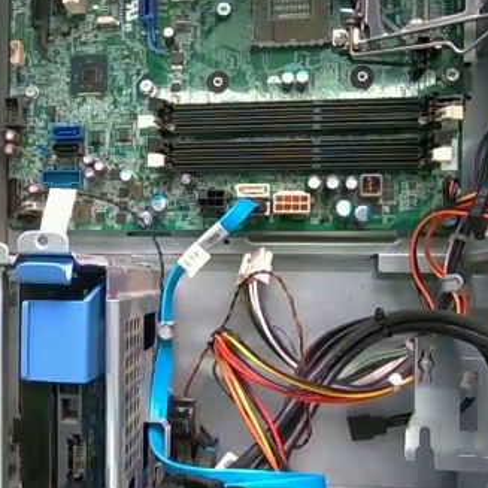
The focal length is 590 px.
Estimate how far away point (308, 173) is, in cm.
31.0
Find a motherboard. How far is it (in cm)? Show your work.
Location: (191, 76)
Edge pixels: (11, 76), (463, 76)
Size in the image = 463 − 11 = 452 px
Actual size ≈ 24.3 cm
Distance = focal length × actual size ÷ size in the image = 590 × 24.3 ÷ 452 = 31.7 cm
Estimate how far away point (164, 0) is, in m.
0.32
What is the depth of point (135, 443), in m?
0.23
